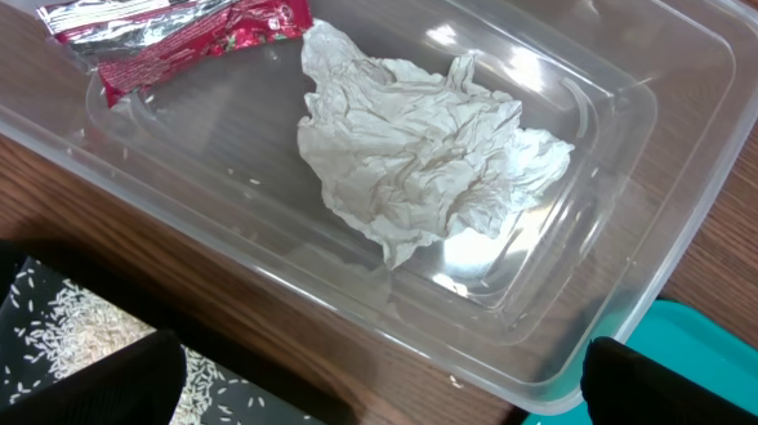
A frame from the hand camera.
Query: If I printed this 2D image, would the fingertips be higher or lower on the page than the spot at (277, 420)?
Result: Higher
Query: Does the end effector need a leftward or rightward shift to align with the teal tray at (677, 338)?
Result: Right
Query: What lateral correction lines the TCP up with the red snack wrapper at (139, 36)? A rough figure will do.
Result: Left by 13 cm
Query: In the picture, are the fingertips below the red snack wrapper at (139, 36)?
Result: Yes
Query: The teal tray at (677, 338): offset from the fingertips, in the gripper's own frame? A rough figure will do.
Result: Right by 20 cm, down by 13 cm, forward by 14 cm
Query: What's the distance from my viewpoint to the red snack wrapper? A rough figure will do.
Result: 22 cm
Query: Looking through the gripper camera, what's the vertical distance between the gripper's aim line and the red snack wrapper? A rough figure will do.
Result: Up by 6 cm
